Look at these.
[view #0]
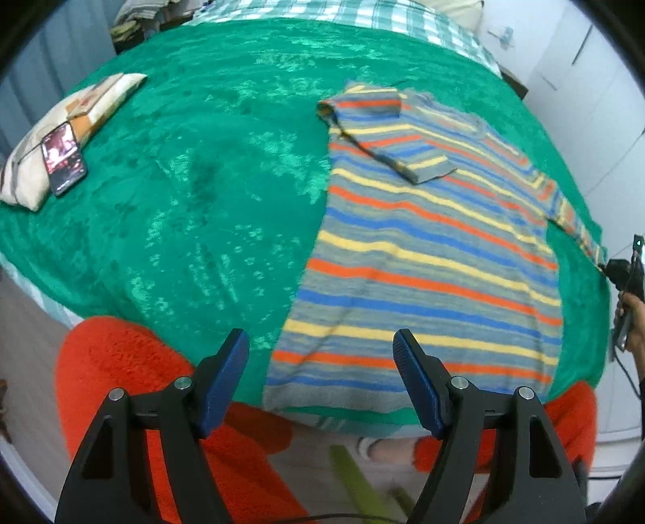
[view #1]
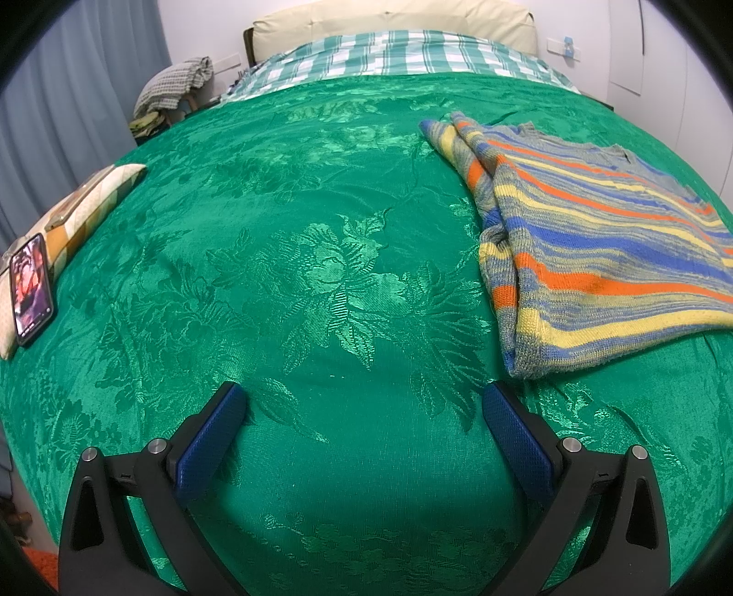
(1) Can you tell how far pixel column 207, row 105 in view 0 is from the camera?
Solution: 304 mm.
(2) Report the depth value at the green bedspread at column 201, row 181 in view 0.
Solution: 245 mm.
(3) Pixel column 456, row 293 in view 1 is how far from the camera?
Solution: 142 mm.
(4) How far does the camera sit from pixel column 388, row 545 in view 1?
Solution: 78 mm.
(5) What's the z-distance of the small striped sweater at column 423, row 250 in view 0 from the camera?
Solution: 232 mm.
